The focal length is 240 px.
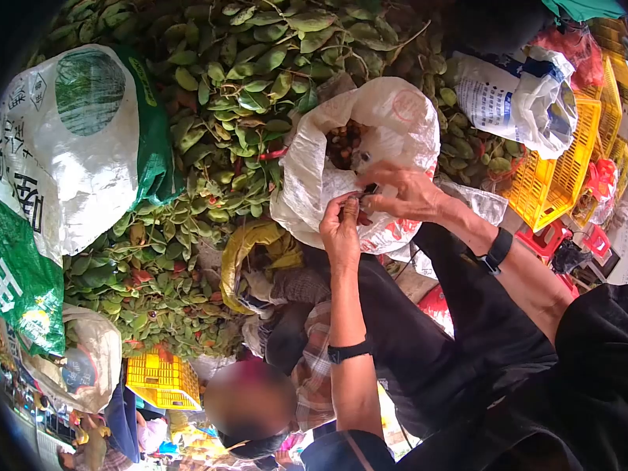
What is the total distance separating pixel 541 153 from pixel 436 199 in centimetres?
37.0

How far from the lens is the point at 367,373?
311mm

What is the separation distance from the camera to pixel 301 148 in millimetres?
423

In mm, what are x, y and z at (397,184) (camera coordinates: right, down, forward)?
(112, -70, 309)

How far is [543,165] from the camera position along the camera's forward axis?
1.749 ft

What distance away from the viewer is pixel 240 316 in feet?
3.90

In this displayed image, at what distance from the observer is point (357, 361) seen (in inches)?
12.24

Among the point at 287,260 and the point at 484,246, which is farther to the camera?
the point at 287,260

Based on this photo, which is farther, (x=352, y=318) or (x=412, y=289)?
(x=412, y=289)

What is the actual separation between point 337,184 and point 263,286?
0.47 metres

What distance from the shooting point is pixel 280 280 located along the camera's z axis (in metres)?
0.80

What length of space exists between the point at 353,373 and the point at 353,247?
186 mm

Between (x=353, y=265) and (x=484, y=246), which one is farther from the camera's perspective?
(x=353, y=265)

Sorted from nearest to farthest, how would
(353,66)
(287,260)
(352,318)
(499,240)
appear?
(499,240)
(352,318)
(353,66)
(287,260)

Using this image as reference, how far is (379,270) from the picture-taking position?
526 mm

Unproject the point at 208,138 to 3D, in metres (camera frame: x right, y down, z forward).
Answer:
(-0.274, -0.247, 0.541)

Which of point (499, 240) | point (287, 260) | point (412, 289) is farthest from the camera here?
point (412, 289)

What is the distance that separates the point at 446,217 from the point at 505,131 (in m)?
0.45

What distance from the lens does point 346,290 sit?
13.43 inches

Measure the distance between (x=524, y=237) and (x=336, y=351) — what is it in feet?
5.46

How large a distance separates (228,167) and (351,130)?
345 millimetres

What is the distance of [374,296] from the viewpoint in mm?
456

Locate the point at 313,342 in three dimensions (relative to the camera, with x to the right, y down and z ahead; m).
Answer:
(-0.005, 0.270, 0.571)
